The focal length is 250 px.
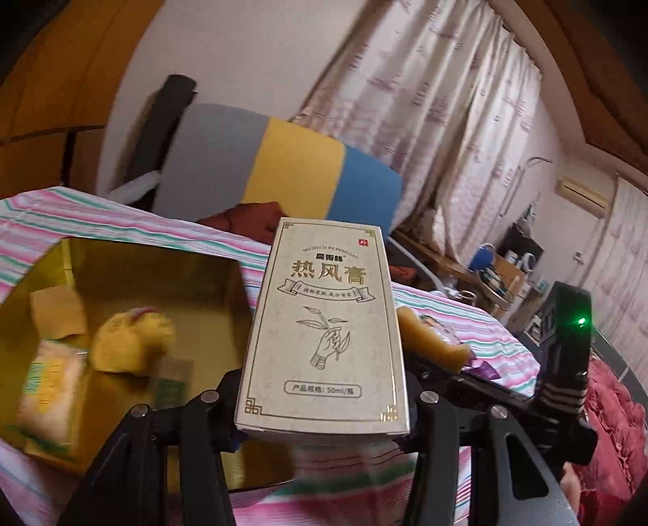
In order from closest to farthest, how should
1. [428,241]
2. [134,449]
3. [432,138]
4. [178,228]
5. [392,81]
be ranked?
[134,449]
[178,228]
[392,81]
[432,138]
[428,241]

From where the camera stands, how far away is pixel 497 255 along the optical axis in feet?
6.76

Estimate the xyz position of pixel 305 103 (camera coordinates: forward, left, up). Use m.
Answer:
(1.045, 0.064, 0.929)

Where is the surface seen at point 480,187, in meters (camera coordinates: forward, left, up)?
(1.428, -1.172, 0.690)

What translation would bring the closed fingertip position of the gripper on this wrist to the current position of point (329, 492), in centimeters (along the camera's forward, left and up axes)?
(2.0, -0.9, -13.7)

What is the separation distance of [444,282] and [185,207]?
1395 millimetres

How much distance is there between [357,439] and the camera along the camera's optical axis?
0.229 feet

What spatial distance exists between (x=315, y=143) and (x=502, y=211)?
189.6 centimetres

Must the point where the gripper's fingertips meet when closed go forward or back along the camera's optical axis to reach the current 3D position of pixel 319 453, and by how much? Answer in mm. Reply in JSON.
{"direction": "forward", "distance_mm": 53}

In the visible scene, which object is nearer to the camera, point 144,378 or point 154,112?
point 144,378

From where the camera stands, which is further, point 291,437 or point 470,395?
point 470,395

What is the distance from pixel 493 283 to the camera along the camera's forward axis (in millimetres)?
1670

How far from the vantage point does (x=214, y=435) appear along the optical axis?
63 millimetres

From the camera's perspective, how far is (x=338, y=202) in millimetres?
1097

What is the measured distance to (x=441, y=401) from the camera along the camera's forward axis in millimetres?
71

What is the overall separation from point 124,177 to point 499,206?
2.63 meters

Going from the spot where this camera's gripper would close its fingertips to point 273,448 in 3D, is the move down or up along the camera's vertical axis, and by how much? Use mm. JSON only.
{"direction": "down", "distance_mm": 85}

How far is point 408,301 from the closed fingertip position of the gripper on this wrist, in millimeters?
515

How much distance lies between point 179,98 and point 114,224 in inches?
33.01

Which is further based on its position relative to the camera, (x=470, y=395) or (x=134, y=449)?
(x=470, y=395)

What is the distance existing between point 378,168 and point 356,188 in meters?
0.19

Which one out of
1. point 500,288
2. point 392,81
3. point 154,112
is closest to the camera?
point 154,112

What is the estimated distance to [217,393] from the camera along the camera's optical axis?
0.252 ft

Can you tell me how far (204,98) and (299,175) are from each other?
25.55 inches

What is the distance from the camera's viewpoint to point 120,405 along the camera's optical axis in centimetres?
14.2

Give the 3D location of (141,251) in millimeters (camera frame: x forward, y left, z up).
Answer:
(263, 229, 41)

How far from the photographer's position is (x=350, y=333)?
0.09 meters
